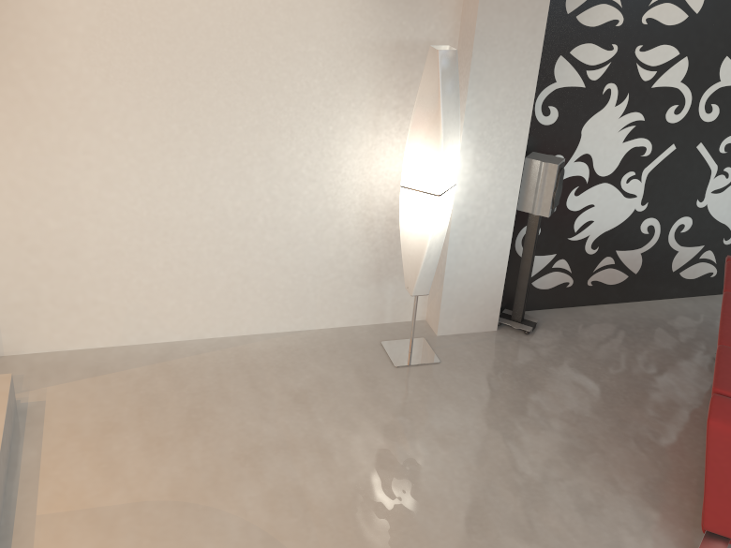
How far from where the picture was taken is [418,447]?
4131 mm

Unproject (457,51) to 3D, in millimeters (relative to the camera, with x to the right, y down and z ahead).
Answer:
(501, -1213, 4529)

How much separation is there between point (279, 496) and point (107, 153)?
195 centimetres

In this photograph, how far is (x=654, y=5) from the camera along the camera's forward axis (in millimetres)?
4750

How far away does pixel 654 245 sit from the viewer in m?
5.54

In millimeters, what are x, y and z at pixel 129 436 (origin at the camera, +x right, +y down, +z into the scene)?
(-1151, 796, 4030)

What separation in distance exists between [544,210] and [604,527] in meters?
1.88

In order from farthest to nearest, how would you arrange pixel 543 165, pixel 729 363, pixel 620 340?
pixel 620 340
pixel 543 165
pixel 729 363

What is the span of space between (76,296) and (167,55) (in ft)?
4.67

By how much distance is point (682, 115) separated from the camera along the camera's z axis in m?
5.14

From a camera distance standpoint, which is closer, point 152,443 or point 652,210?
point 152,443

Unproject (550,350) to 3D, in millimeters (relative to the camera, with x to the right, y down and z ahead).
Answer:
(1115, 463, 5053)

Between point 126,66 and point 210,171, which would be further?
point 210,171

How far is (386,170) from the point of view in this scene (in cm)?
473

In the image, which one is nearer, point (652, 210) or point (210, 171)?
point (210, 171)

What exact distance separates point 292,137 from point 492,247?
1362 millimetres

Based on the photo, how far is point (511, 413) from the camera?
14.6 ft

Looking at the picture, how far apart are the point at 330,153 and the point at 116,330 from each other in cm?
158

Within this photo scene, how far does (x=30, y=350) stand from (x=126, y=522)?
1.52m

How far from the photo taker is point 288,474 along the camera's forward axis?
388 centimetres

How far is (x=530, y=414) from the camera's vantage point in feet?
14.6

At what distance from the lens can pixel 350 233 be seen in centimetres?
485

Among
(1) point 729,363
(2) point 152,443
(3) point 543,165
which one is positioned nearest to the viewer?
(1) point 729,363
